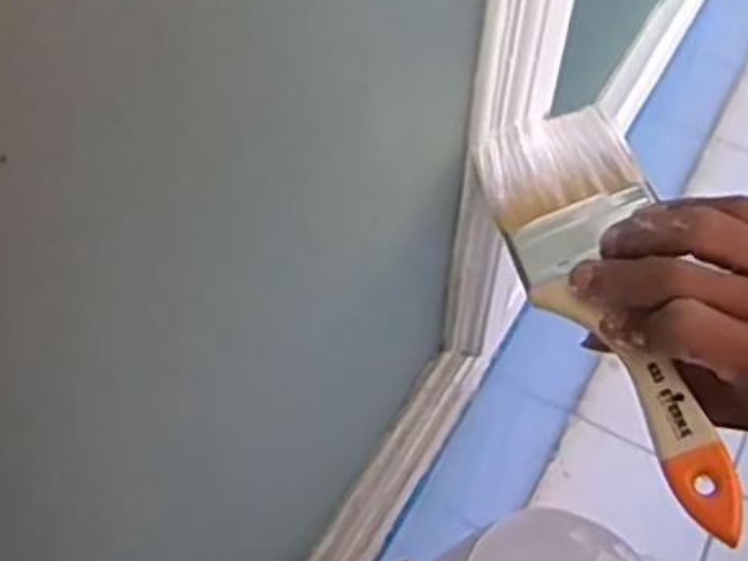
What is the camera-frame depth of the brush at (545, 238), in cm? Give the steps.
Opposite edges: (539, 121), (729, 548)
True size across the view ≈ 20.5 cm
Apparent size = √((729 − 539)² + (548 − 121)²) = 467 px
Focal length ≈ 950 px
Distance from the camera = focal length × true size ÷ apparent size = 950 × 20.5 ÷ 467 = 41.7 cm
